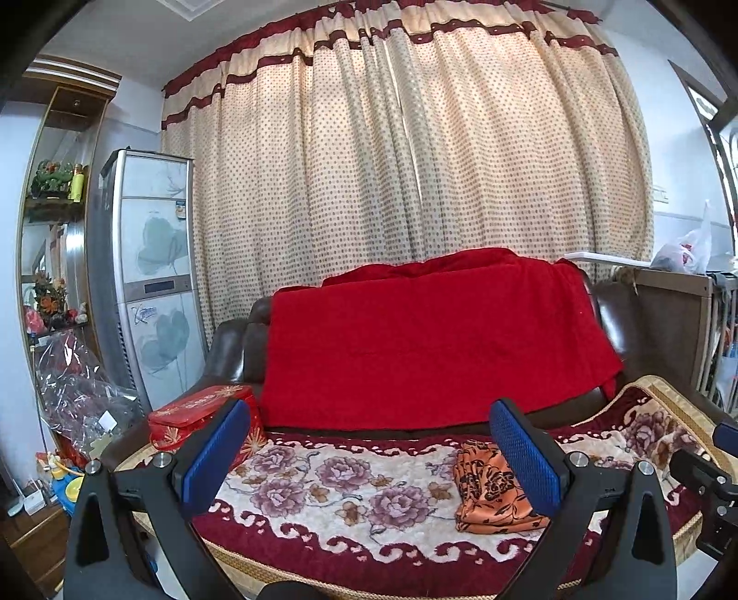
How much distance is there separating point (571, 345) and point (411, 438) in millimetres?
623

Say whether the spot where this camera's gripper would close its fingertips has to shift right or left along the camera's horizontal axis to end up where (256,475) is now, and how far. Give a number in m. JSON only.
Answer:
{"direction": "left", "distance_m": 0.304}

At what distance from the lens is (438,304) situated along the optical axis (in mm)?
939

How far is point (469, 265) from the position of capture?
1042 millimetres

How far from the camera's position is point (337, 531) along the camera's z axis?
460 mm

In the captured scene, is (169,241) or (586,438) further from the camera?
(169,241)

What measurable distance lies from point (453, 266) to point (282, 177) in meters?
1.022

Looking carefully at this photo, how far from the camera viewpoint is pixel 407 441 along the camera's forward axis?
76.8 cm

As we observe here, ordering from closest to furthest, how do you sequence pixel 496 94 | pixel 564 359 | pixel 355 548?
pixel 355 548 < pixel 564 359 < pixel 496 94

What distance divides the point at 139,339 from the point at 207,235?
0.723 m

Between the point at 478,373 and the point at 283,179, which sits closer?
the point at 478,373

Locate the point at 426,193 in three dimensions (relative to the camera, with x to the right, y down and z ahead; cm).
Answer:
(28.1, -58.9, 122.8)

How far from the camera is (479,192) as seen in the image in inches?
47.07

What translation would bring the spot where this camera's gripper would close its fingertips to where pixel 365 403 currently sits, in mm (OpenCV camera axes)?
(-5, 241, 764)

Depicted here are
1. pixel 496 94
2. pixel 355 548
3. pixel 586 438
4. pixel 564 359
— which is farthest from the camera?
pixel 496 94

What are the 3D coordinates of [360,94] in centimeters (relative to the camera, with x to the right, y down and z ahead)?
(-3.9, -121.4, 119.4)

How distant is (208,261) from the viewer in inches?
57.46

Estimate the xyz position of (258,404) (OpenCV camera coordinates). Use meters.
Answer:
(-0.412, 0.328, 0.993)

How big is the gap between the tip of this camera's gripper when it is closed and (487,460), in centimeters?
57.6

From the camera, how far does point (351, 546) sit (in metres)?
0.417

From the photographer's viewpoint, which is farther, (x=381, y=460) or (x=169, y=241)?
(x=169, y=241)

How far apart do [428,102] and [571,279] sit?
110.7cm

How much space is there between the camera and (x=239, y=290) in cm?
148.6

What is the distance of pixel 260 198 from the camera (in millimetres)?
1373

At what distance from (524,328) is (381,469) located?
63.1cm

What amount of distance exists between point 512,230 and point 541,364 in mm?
726

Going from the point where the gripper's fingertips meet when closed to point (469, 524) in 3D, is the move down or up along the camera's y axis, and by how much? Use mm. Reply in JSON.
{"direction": "down", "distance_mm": 342}
